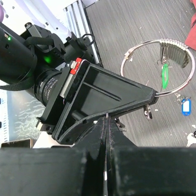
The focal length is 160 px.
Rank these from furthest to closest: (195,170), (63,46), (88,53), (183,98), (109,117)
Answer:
(88,53) > (183,98) > (63,46) > (109,117) > (195,170)

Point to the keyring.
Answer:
(131, 51)

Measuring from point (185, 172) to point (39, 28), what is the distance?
1.031 feet

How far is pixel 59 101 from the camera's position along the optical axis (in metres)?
0.195

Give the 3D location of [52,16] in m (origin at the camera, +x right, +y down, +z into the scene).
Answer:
(-0.117, -0.209, 0.434)

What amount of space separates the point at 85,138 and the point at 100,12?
670mm

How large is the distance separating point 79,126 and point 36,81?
3.95 inches

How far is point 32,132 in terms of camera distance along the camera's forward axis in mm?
644

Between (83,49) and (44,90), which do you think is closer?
(44,90)

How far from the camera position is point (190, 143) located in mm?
406

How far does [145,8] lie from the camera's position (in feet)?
1.875

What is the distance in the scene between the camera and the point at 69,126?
0.640 ft

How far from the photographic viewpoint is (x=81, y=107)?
0.651 ft

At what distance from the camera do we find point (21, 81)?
0.224 meters

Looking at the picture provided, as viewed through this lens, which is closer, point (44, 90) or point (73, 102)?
point (73, 102)

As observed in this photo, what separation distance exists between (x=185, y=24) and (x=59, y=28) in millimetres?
382

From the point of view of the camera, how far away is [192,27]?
0.447 meters

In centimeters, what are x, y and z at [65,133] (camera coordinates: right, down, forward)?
(-3.6, 3.9, 18.6)
